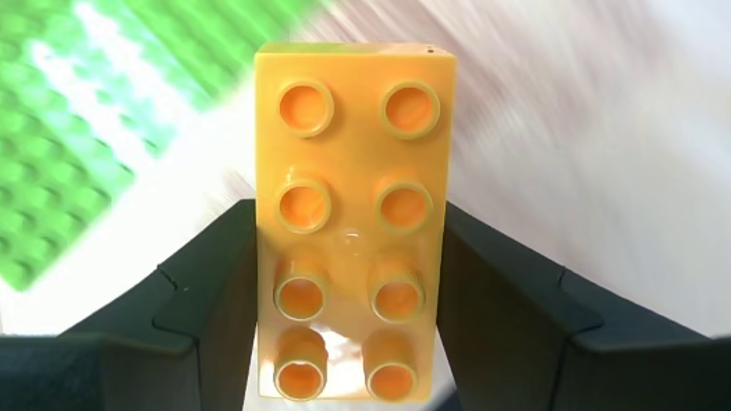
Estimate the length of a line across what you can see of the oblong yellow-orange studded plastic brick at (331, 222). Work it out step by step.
Physical size ~ 3.2 cm
Edge pixels: (256, 222), (443, 222)
Size in pixels = 443 - 256 = 187 px
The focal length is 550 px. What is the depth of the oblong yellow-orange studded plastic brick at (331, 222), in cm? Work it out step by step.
Depth = focal length * physical size / size in pixels = 550 * 3.2 / 187 = 9.4 cm
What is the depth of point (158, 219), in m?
0.26
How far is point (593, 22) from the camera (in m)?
0.26
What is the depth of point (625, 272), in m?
0.25
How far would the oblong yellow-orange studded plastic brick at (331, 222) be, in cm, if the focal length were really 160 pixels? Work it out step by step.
Depth = focal length * physical size / size in pixels = 160 * 3.2 / 187 = 2.7 cm
